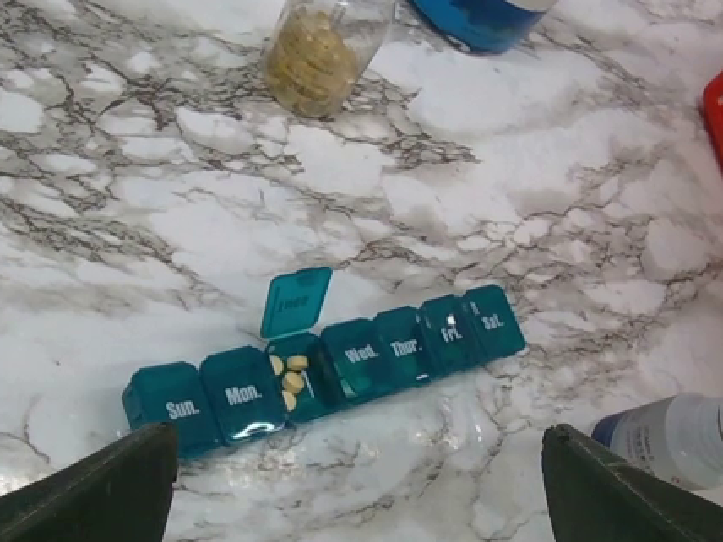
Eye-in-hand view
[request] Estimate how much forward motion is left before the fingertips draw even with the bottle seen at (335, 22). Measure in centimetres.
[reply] 24.0 cm
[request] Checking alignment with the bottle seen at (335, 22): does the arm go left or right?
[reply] left
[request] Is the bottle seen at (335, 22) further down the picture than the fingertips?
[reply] no
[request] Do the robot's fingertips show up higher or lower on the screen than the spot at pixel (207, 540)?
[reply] higher
